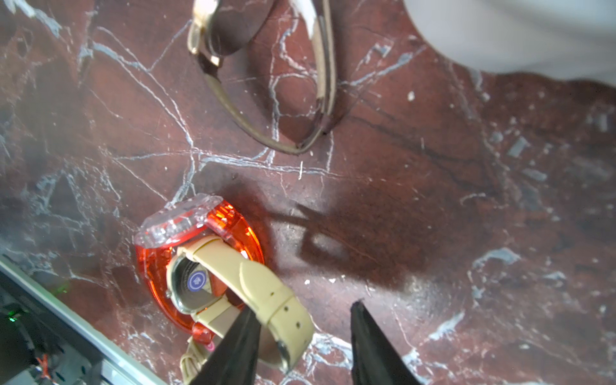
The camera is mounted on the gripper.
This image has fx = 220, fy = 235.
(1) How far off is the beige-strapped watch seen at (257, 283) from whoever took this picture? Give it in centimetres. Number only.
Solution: 9.4
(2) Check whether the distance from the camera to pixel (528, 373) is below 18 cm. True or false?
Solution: True.
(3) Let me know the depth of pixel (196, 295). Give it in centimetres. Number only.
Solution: 12.6
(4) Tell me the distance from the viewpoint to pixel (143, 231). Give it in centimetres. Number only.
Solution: 10.8
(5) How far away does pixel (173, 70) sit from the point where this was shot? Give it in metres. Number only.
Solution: 0.125
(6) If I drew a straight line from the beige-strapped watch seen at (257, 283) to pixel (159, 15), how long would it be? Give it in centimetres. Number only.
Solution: 14.5
